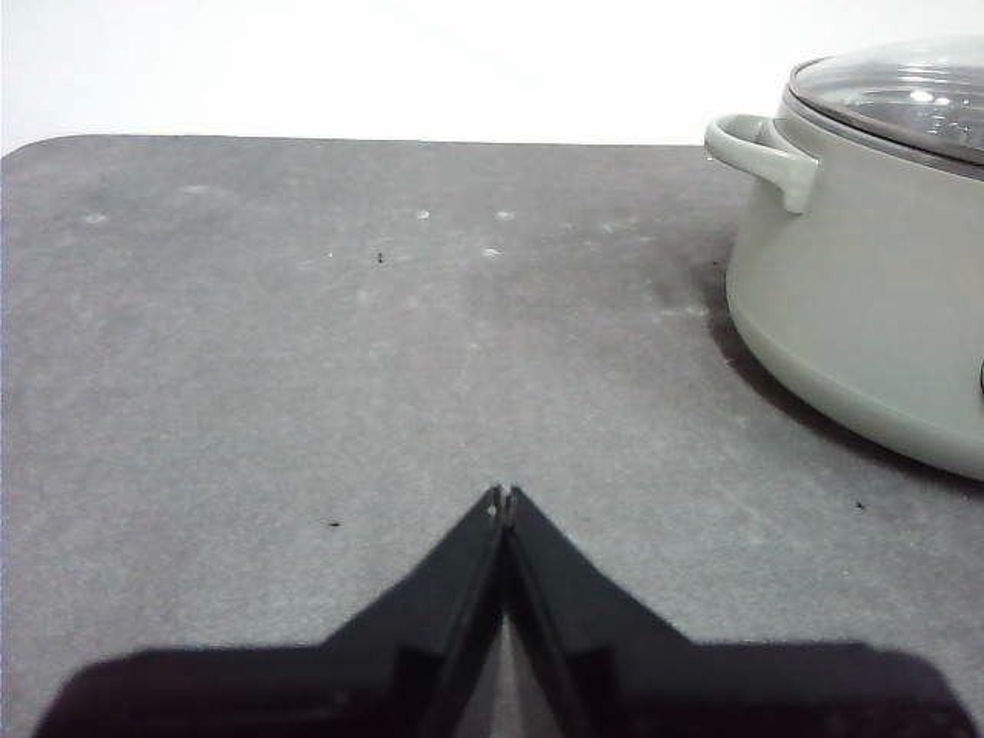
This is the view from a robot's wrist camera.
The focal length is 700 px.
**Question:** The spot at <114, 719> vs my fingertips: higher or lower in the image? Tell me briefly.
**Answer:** The spot at <114, 719> is lower in the image.

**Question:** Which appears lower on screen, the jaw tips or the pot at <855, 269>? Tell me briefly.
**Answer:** The jaw tips are lower in the photo.

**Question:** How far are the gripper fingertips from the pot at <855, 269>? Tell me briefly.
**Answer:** 0.229 m in a straight line.

